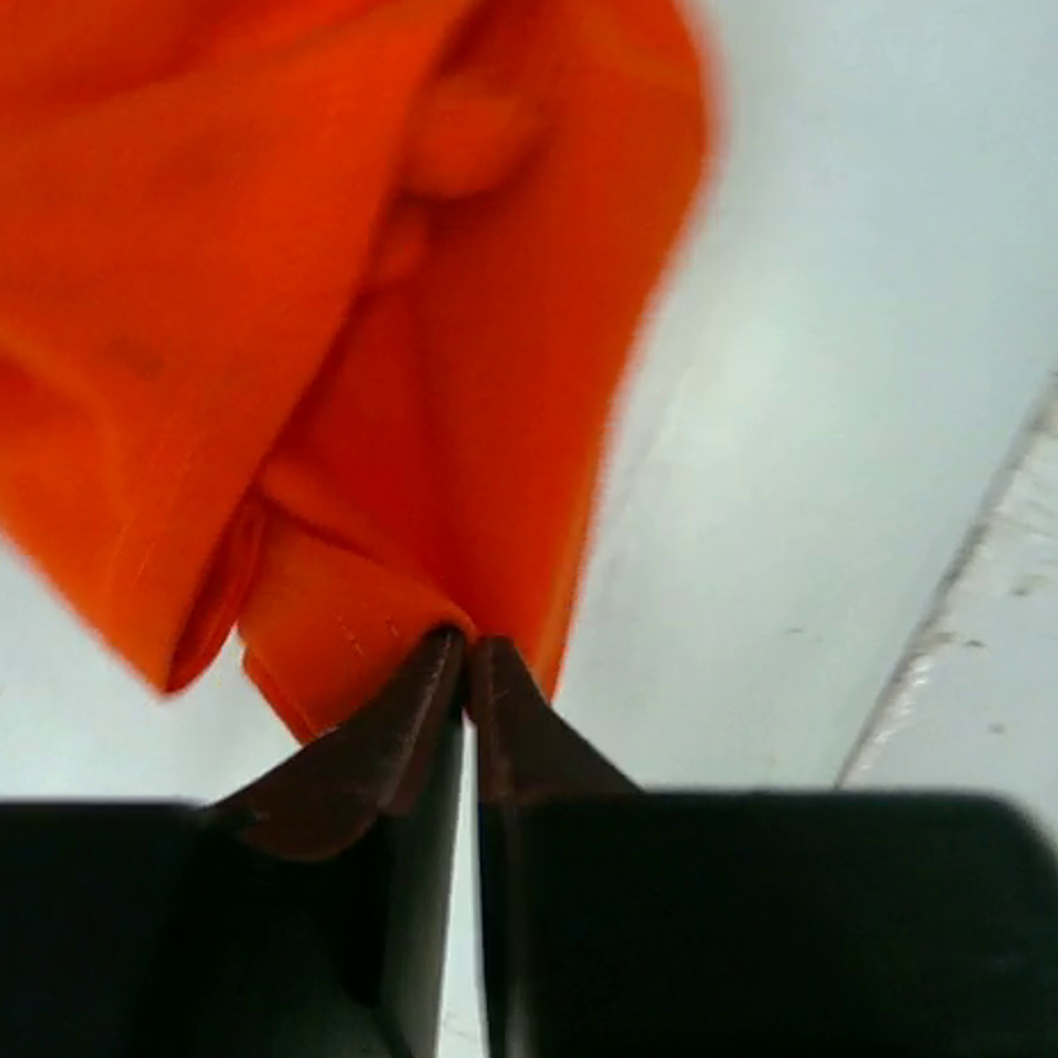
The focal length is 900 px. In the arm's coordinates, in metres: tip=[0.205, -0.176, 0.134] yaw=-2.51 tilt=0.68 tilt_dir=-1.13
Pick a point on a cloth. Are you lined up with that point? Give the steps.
Cloth: at (247, 286)
Where the gripper would land, going straight down: (452, 595)
Gap right in the picture ≈ -0.041 m
Gap up in the picture ≈ 0.063 m
Picture right, in the arm's axes = (cos(yaw), sin(yaw)) = (cos(-2.51), sin(-2.51)) = (-0.807, -0.590)
Picture up, in the arm's axes = (-sin(yaw), cos(yaw)) = (0.590, -0.807)
Move = gap right * picture right + gap up * picture up = -0.041 * (-0.807, -0.590) + 0.063 * (0.590, -0.807) = (0.070, -0.027) m
Target = tip + move = (0.205, -0.176) + (0.070, -0.027) = (0.275, -0.203) m
Distance to move = sqrt(0.070^2 + (-0.027)^2) = 0.075 m
Lined up (within 0.02 m)? 0.075 >= 0.02, so no
